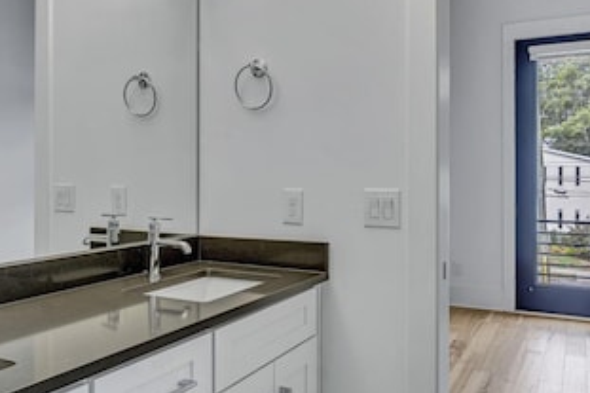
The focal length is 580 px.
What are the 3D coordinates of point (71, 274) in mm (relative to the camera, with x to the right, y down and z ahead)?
(-681, 234, 1766)

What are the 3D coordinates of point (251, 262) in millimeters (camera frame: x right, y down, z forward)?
(-159, 237, 2111)

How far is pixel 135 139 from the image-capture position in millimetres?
2044

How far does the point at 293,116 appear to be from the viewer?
6.60 feet

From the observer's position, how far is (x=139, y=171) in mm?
2050

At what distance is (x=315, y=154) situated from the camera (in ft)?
6.49

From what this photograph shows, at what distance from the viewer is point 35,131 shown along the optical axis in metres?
1.74

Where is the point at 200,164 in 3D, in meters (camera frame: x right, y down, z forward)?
(-0.36, -0.13, 2.21)

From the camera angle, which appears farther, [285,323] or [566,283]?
[566,283]

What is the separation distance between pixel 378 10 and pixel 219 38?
635mm

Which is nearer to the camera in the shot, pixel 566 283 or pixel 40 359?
pixel 40 359

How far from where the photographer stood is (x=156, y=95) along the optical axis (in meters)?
2.10

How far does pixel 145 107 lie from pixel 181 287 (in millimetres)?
662

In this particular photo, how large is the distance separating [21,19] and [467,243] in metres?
4.04

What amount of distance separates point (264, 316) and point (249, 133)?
0.74 m

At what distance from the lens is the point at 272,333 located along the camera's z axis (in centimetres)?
168

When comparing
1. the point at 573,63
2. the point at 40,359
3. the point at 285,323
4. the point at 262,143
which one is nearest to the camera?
the point at 40,359

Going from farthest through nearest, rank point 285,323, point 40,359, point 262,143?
1. point 262,143
2. point 285,323
3. point 40,359

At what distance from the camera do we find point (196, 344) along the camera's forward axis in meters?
1.36

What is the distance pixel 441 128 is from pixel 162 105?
3.29ft

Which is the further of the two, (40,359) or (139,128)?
(139,128)

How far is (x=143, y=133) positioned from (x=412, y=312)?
111cm

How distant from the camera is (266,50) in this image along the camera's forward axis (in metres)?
2.06
